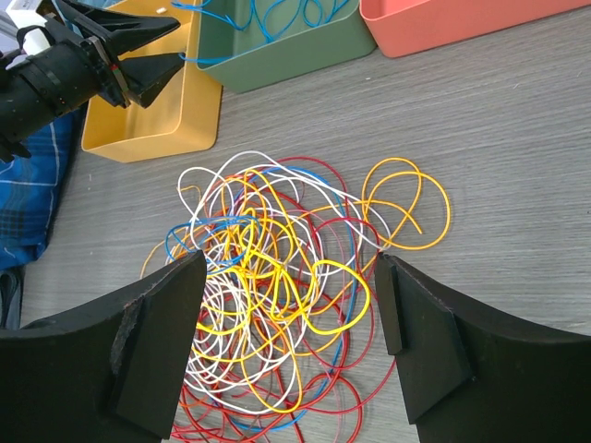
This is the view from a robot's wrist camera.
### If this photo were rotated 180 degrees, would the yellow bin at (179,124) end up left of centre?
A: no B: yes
A

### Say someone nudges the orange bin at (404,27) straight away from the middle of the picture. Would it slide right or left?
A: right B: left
A

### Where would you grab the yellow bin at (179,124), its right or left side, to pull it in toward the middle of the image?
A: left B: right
B

